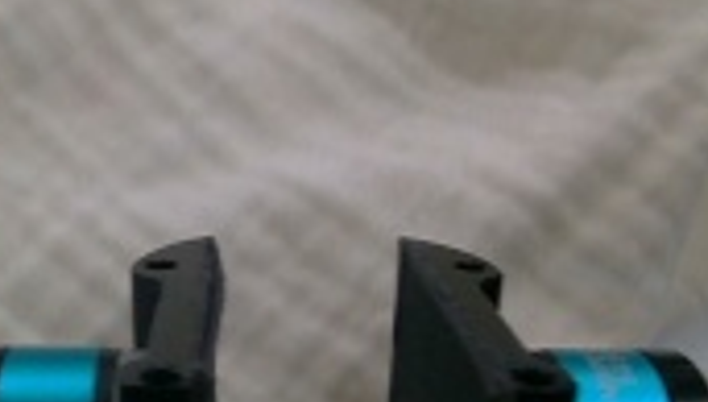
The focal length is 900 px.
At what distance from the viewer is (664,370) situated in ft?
0.281

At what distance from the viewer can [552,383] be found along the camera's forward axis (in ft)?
0.256

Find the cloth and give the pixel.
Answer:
[254, 130]

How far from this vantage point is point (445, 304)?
0.091m

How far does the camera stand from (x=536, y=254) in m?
0.159

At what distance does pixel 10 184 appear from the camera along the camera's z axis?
0.510 ft

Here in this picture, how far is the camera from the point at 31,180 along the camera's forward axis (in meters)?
0.157
